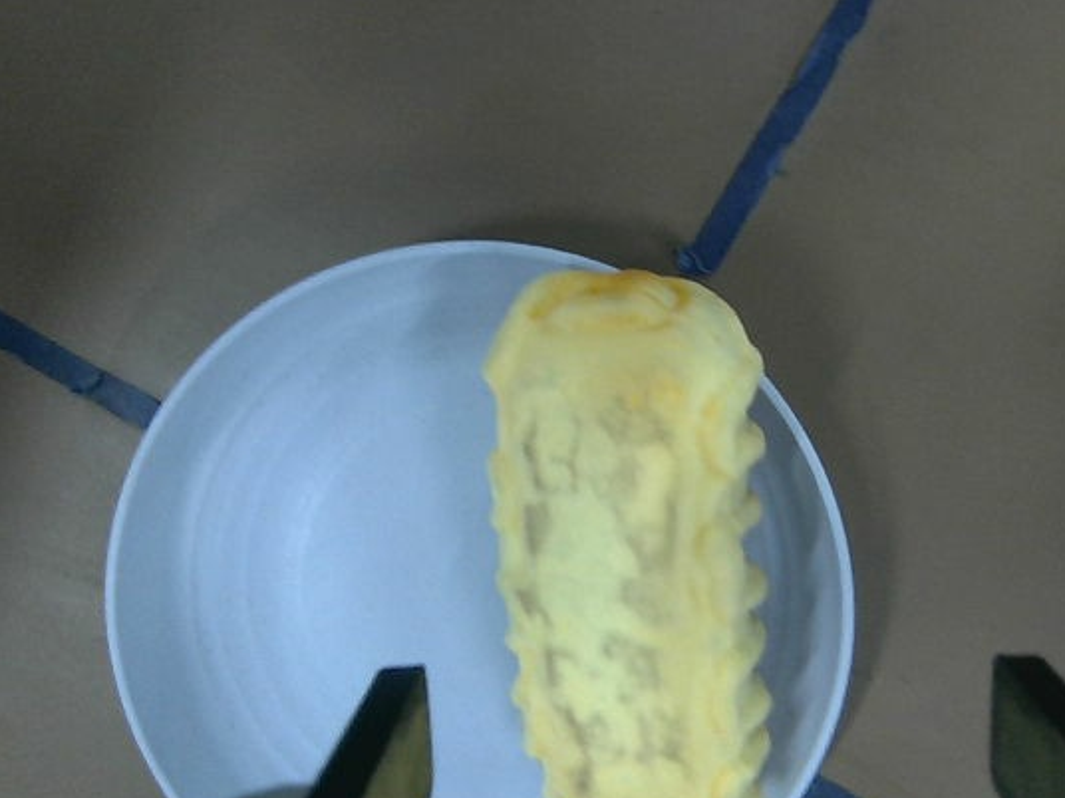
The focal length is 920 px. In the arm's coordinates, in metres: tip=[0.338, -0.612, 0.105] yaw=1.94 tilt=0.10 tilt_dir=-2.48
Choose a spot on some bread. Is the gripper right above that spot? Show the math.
Bread: at (624, 376)
Spot straight below the gripper: (695, 599)
Gap right in the image ~ -0.015 m
Gap up in the image ~ 0.051 m
Image right, in the arm's axes = (cos(yaw), sin(yaw)) = (cos(1.94), sin(1.94)) = (-0.361, 0.933)
Image up, in the arm's axes = (-sin(yaw), cos(yaw)) = (-0.933, -0.361)
Move = gap right * image right + gap up * image up = -0.015 * (-0.361, 0.933) + 0.051 * (-0.933, -0.361) = (-0.042, -0.032) m
Goal = tip + move = (0.338, -0.612) + (-0.042, -0.032) = (0.296, -0.644) m
Length of the move = sqrt((-0.042)**2 + (-0.032)**2) = 0.053 m
Lined up (within 0.02 m)? 0.053 >= 0.02, so no
